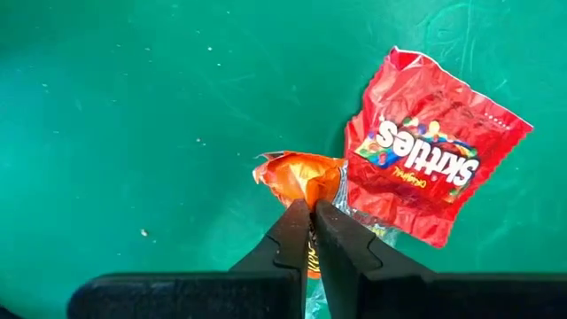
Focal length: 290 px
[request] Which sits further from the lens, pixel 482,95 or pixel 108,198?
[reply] Pixel 108,198
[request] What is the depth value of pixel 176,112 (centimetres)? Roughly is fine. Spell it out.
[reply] Fourteen centimetres
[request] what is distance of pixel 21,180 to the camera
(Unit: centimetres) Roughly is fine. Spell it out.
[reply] Sixteen centimetres
